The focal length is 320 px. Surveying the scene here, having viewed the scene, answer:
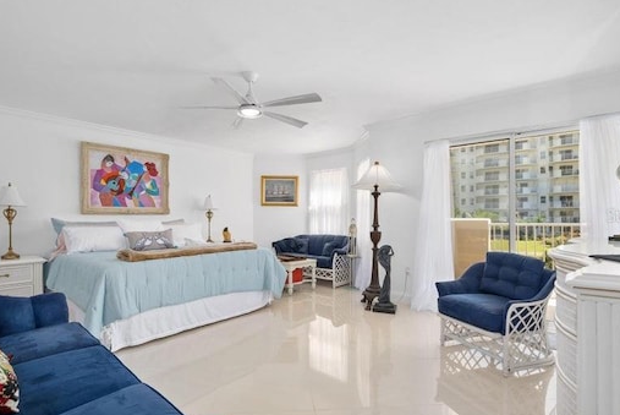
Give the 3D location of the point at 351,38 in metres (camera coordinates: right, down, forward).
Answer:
(0.29, -1.23, 2.39)

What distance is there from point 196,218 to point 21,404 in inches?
177

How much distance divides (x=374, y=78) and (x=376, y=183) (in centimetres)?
150

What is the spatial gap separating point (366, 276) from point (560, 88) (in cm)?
334

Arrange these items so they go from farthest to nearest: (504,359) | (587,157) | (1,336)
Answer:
(587,157) → (504,359) → (1,336)

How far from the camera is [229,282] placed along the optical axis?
12.1 feet

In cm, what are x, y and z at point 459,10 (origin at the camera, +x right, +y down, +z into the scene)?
(93, -124, 212)

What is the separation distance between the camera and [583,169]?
331cm

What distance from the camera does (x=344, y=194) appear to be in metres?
6.21

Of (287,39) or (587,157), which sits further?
(587,157)

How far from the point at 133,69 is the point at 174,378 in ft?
8.52

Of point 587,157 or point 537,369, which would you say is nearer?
point 537,369

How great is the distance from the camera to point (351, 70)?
9.61 feet

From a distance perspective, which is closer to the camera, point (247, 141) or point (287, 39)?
point (287, 39)

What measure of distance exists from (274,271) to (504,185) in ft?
9.86

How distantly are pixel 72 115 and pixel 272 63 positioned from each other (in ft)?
9.83

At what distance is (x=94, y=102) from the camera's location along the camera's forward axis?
3.52 metres

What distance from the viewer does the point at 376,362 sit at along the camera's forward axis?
8.79 feet

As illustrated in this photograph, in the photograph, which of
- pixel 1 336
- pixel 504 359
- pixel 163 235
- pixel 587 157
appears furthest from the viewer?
pixel 163 235

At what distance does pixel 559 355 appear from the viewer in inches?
64.3

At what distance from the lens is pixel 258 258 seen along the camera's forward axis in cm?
414

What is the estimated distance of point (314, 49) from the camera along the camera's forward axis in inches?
99.3

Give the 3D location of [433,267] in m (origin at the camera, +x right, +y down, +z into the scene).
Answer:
(1.56, 0.77, 4.19)
